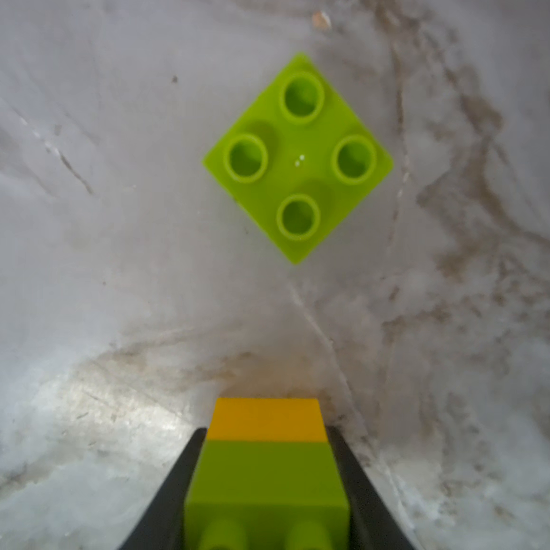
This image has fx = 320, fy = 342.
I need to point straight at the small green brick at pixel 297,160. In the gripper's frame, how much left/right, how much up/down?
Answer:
Go 0.2 inches right and 2.9 inches up.
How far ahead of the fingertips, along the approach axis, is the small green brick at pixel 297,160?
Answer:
0.4 inches along the approach axis.
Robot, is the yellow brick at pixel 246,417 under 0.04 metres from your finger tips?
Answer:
Yes
